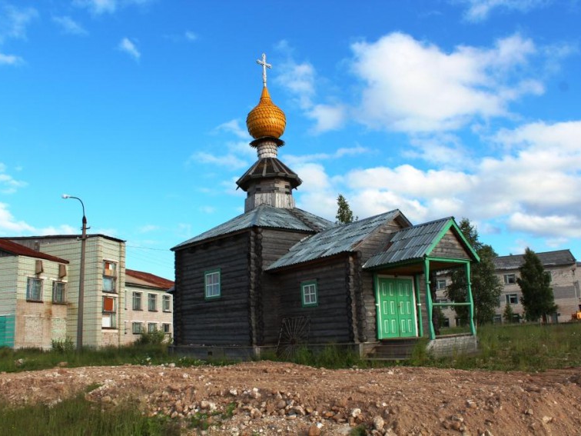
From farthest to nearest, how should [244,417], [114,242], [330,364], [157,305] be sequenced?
1. [157,305]
2. [114,242]
3. [330,364]
4. [244,417]

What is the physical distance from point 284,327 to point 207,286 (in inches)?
161

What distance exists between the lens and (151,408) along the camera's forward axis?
29.7 ft

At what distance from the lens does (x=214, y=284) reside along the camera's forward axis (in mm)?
20816

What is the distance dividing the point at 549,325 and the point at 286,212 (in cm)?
1395

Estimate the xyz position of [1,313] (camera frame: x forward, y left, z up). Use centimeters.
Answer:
(2604, 1380, -455)

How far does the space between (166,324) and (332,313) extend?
27.7m

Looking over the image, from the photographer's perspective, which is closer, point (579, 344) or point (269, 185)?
point (579, 344)

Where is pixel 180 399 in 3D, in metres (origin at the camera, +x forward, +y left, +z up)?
(9.28, 1.89, -3.11)

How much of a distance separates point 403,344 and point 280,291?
5.75m

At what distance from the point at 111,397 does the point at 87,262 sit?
70.7ft

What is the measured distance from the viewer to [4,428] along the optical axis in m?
8.18

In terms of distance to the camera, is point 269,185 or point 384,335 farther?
point 269,185

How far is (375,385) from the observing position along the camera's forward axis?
932cm

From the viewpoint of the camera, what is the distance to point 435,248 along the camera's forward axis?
50.8 feet

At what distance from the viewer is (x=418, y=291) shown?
59.3 ft

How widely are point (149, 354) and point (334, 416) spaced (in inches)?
630

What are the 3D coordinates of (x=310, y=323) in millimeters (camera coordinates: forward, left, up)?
(17567, -643, -3441)

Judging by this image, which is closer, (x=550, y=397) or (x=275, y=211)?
(x=550, y=397)

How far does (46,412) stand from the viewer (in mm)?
9124

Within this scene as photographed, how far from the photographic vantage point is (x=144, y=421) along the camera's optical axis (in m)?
8.19

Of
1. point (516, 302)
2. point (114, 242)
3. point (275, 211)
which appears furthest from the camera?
point (516, 302)

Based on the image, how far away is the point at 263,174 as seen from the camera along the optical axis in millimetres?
24399
